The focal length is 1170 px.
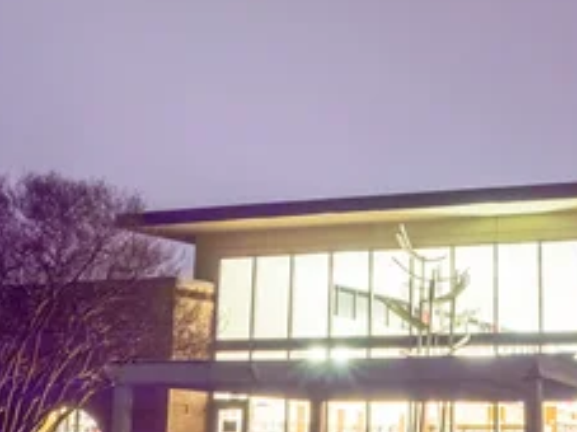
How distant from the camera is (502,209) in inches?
1080

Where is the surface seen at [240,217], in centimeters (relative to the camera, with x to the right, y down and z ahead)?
(-119, 3, 2984)

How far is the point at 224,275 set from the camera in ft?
103

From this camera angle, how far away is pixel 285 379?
1234cm

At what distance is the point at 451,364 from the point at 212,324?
20.2 metres

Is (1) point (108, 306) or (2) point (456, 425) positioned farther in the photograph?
(2) point (456, 425)

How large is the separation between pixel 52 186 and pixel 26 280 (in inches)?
63.6

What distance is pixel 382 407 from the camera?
2851cm

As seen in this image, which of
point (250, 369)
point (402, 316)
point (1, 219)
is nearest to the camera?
point (250, 369)

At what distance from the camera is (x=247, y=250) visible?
3100 centimetres

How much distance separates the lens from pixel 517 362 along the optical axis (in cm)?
1060

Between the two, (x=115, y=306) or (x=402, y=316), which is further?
(x=402, y=316)

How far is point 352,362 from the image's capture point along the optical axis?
38.3 feet

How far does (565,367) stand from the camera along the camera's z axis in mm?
10979

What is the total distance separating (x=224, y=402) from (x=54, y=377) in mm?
10473

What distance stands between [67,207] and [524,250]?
40.7ft

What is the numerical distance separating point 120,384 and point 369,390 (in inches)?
104

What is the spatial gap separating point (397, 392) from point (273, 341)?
1723 cm

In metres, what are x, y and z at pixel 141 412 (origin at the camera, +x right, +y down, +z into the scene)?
(-3.55, 4.81, 29.40)

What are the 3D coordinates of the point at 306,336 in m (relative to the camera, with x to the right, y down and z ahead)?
(0.48, 3.04, 29.68)

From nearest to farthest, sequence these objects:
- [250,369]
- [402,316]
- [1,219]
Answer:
[250,369]
[1,219]
[402,316]

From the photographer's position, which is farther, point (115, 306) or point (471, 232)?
point (471, 232)

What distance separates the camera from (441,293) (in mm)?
28416
